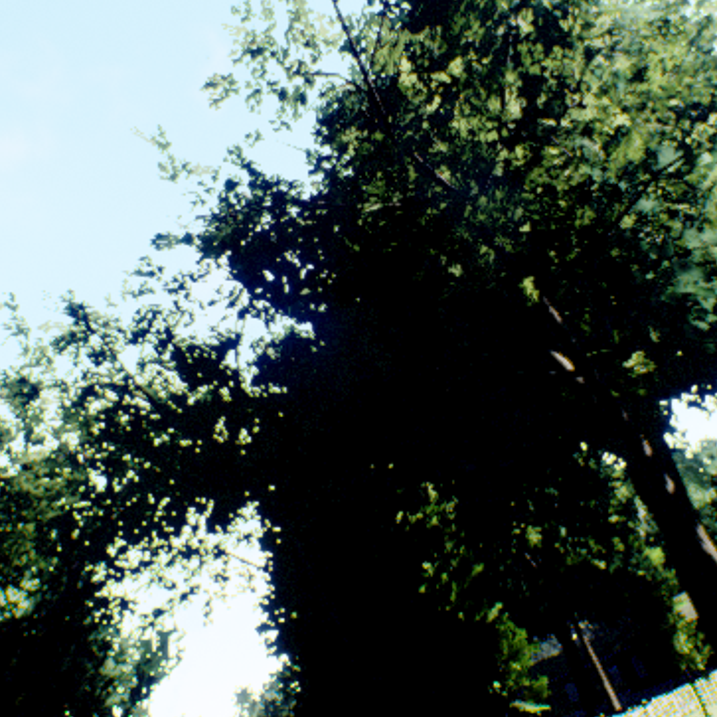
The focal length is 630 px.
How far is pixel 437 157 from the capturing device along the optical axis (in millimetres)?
13889

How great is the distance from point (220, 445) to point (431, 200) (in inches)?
399

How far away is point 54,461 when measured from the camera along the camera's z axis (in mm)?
22685

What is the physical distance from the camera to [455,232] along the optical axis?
49.5ft

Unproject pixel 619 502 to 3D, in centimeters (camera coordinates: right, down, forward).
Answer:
(2496, 1303, 6123)

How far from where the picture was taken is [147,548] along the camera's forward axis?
41.3 metres

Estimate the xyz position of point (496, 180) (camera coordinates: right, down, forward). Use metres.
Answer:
(4.45, -5.78, 19.26)

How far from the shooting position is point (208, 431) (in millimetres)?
19088

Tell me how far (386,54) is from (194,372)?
12308 mm

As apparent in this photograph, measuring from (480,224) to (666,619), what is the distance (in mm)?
31585

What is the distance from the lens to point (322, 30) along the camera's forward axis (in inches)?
506

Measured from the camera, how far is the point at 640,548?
60.9m

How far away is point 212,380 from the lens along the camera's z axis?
761 inches

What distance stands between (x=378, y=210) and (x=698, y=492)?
69.9 meters

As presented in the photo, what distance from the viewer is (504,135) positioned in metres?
14.4

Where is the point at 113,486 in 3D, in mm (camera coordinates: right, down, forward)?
(-12895, 6369, 36202)

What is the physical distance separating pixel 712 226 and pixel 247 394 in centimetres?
1351

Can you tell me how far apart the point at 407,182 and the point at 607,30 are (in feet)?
18.0
